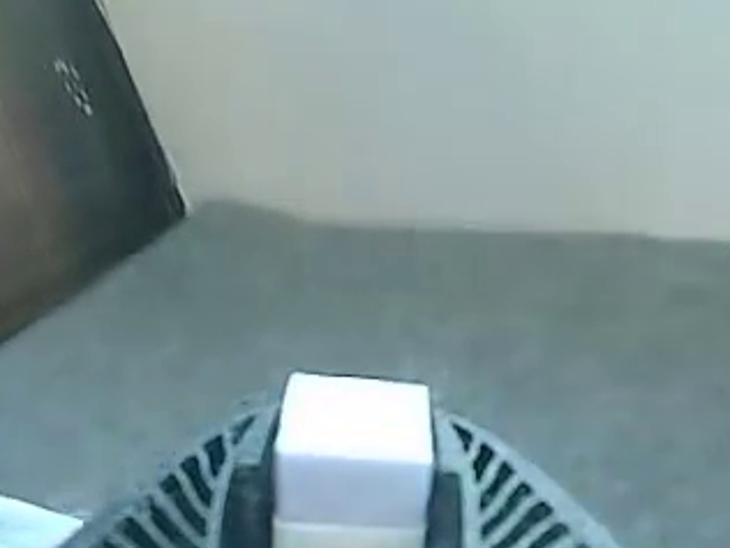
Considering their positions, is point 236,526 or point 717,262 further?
point 717,262

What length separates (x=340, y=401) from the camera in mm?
124

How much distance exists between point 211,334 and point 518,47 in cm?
23.6

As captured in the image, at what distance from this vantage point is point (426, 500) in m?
0.12

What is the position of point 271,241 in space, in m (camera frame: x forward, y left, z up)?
(0.697, 0.062, 0.022)

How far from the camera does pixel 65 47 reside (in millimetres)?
743

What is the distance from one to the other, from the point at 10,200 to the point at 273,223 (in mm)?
185

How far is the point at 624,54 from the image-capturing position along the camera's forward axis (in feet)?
1.60

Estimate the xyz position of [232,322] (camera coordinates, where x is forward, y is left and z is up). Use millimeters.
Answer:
(604, 76, -28)

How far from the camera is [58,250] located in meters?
0.76

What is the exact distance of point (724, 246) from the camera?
0.50 metres

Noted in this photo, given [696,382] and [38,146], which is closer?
[696,382]

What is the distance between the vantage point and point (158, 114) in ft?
2.52

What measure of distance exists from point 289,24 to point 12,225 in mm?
260

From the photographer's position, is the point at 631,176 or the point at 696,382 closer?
the point at 696,382

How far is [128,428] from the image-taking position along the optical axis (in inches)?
20.92

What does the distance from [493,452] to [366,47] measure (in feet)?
1.64

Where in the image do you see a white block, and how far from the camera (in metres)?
(349,470), 0.115 metres
